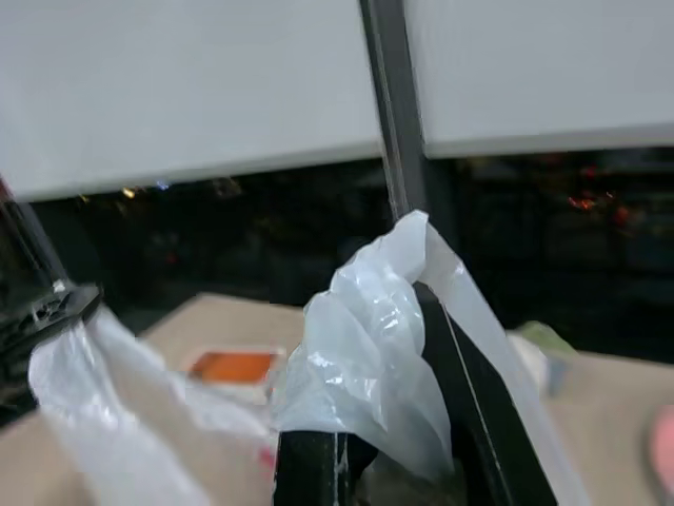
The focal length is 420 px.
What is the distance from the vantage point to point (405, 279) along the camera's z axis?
8.4cm

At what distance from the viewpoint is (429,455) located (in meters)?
0.063

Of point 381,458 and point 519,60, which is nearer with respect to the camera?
point 381,458

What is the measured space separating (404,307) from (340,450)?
0.029m

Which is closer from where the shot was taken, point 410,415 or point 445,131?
point 410,415

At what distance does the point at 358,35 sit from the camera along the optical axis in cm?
65.6

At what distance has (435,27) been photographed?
2.040 ft

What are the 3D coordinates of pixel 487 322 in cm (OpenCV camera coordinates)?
(4.3, 1.9, 11.5)

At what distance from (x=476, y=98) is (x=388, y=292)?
25.71 inches

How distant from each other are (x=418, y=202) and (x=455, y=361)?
706 mm

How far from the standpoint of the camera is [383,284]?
0.083 m

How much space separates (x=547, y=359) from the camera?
459 mm

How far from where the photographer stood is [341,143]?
2.484 ft

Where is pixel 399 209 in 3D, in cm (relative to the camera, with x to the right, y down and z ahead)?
(12.2, -7.8, 74.7)

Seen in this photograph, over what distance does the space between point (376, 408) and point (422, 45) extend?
68.7cm

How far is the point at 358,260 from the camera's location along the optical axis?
9.4 cm

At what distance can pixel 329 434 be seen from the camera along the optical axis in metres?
0.059

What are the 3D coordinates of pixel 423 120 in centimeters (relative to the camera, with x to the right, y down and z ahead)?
(15.6, -22.2, 69.8)

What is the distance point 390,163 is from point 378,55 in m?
0.172

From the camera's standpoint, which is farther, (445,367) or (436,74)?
(436,74)

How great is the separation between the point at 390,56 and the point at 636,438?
22.79 inches
